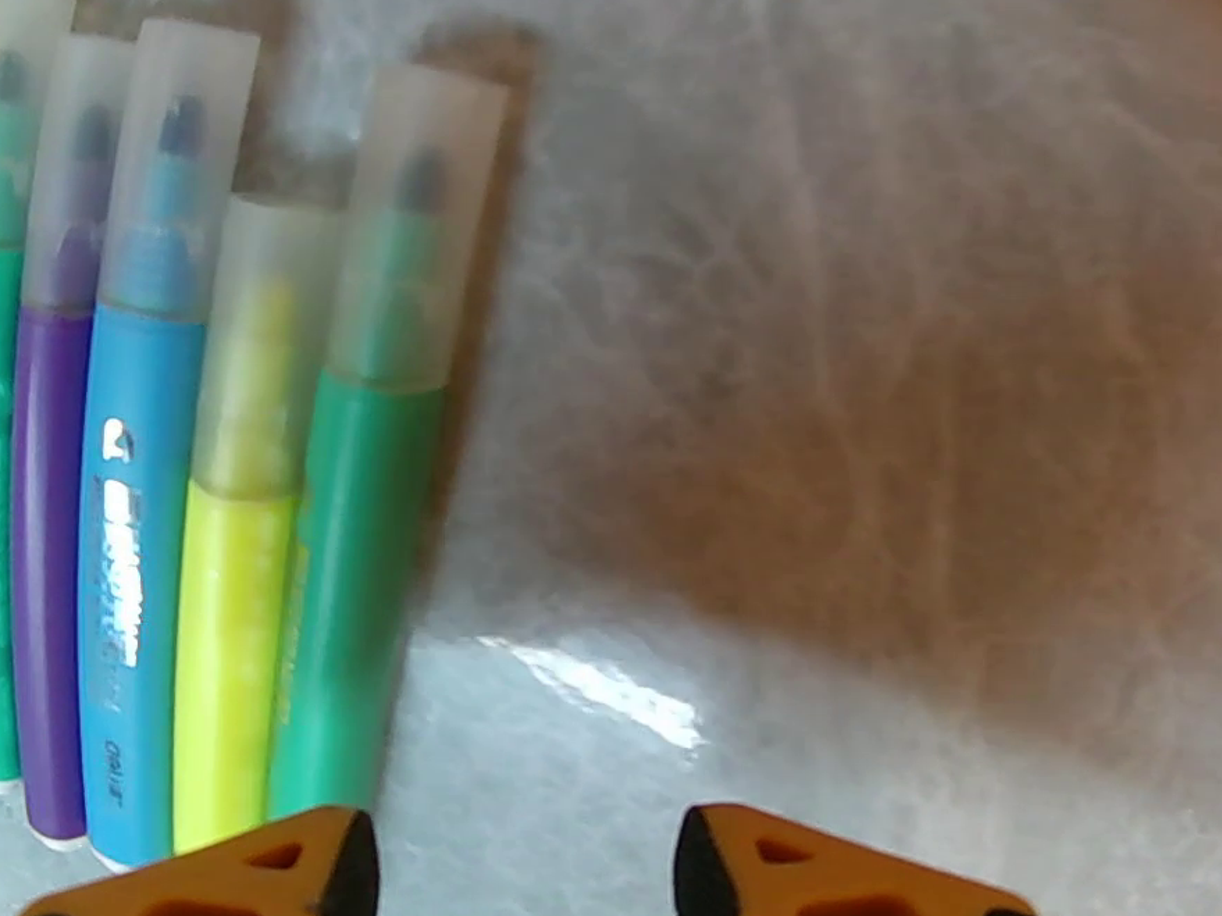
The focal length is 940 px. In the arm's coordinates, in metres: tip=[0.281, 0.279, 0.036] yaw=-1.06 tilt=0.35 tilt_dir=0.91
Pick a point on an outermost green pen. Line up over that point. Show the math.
Outermost green pen: at (360, 566)
Going straight down, the gripper lands at: (552, 682)
Error right in the picture: about -0.022 m
Error up in the picture: about 0.019 m
Picture right, in the arm's axes = (cos(yaw), sin(yaw)) = (cos(-1.06), sin(-1.06)) = (0.489, -0.872)
Picture up, in the arm's axes = (-sin(yaw), cos(yaw)) = (0.872, 0.489)
Move = error right * picture right + error up * picture up = -0.022 * (0.489, -0.872) + 0.019 * (0.872, 0.489) = (0.006, 0.028) m
New position = tip + move = (0.281, 0.279) + (0.006, 0.028) = (0.287, 0.307) m
Distance to move = sqrt(0.006^2 + 0.028^2) = 0.029 m
Lined up before moving (within 0.02 m)? 0.029 >= 0.02, so no
